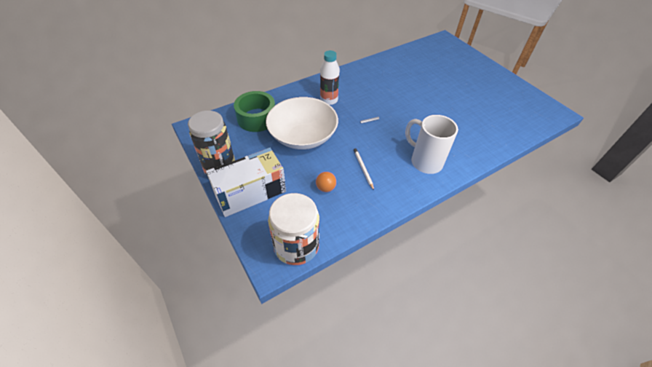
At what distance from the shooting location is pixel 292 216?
1.883 ft

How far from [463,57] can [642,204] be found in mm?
1286

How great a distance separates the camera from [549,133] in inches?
34.47

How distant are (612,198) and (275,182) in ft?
5.699

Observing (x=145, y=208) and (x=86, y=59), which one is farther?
(x=86, y=59)

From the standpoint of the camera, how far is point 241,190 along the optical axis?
67.3cm

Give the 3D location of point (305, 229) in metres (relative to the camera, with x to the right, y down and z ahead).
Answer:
(-0.032, 0.073, 0.563)

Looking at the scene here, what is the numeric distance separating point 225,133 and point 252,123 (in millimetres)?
152

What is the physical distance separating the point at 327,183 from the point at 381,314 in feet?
2.591

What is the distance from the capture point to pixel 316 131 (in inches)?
33.87

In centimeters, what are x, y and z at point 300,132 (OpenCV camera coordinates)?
(-6.2, -12.2, 85.6)

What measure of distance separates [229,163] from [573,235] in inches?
60.51

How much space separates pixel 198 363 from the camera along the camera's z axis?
47.11 inches

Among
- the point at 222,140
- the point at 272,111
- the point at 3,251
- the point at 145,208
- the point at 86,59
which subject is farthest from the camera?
the point at 86,59

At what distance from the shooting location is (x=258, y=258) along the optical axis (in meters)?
0.651

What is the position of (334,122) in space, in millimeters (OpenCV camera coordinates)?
(20, -143, 832)

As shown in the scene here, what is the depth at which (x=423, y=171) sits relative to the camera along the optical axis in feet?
2.578

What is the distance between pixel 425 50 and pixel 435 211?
2.489ft

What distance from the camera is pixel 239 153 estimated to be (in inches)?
32.13

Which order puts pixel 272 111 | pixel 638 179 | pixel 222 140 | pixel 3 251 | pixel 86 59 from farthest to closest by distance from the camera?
1. pixel 86 59
2. pixel 638 179
3. pixel 272 111
4. pixel 222 140
5. pixel 3 251

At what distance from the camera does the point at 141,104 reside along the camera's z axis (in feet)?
6.669

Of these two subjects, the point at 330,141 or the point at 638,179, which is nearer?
the point at 330,141
